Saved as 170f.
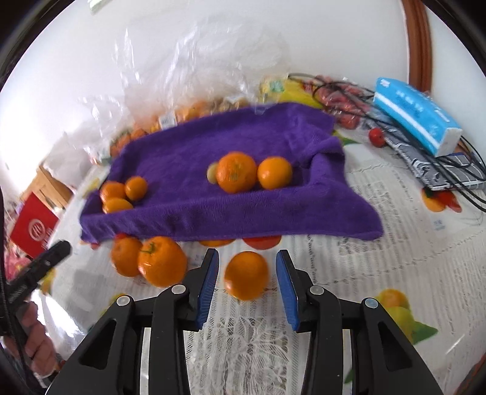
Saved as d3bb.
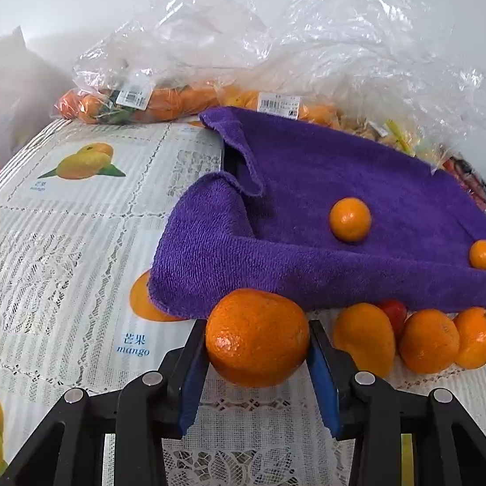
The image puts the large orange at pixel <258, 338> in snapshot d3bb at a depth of 91 mm.
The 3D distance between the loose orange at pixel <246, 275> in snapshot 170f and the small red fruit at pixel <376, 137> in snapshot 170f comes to 244 mm.
